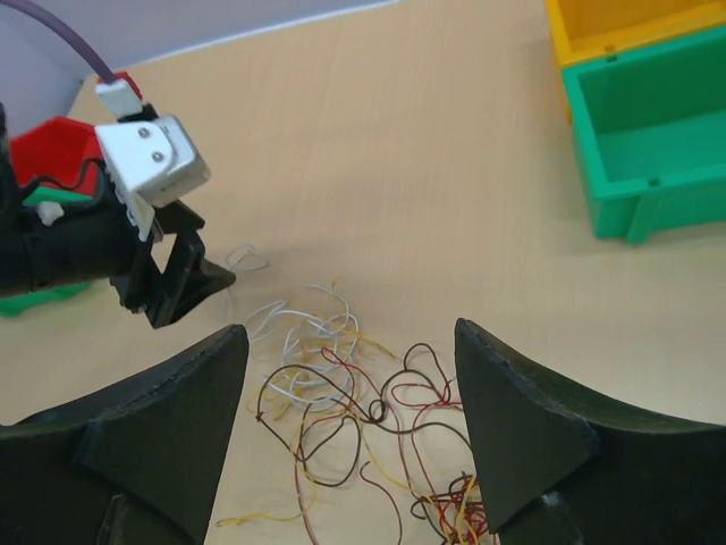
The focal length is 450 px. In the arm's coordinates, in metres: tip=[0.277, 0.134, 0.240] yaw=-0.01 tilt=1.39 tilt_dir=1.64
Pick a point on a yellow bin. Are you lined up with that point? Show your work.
Yellow bin: pixel (591, 28)
Spot straight below the gripper: (467, 435)
Error right in the image ≈ 0.164 m
Error up in the image ≈ 0.349 m
Image right, in the arm's axes = (cos(yaw), sin(yaw)) = (cos(-0.01), sin(-0.01)) = (1.000, -0.010)
Image up, in the arm's axes = (-sin(yaw), cos(yaw)) = (0.010, 1.000)
Move = error right · image right + error up · image up = 0.164 · (1.000, -0.010) + 0.349 · (0.010, 1.000) = (0.167, 0.347) m
Target = tip + move = (0.277, 0.134) + (0.167, 0.347) = (0.444, 0.481) m
Distance to move = √(0.167² + 0.347²) = 0.385 m
Lined up (within 0.02 m)? 0.385 ≥ 0.02, so no
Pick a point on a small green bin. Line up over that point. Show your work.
Small green bin: pixel (649, 105)
Spot straight below the gripper: (467, 435)
Error right in the image ≈ 0.179 m
Error up in the image ≈ 0.234 m
Image right, in the arm's axes = (cos(yaw), sin(yaw)) = (cos(-0.01), sin(-0.01)) = (1.000, -0.010)
Image up, in the arm's axes = (-sin(yaw), cos(yaw)) = (0.010, 1.000)
Move = error right · image right + error up · image up = 0.179 · (1.000, -0.010) + 0.234 · (0.010, 1.000) = (0.181, 0.232) m
Target = tip + move = (0.277, 0.134) + (0.181, 0.232) = (0.458, 0.366) m
Distance to move = √(0.181² + 0.232²) = 0.294 m
Lined up before moving (within 0.02 m)? 0.294 ≥ 0.02, so no
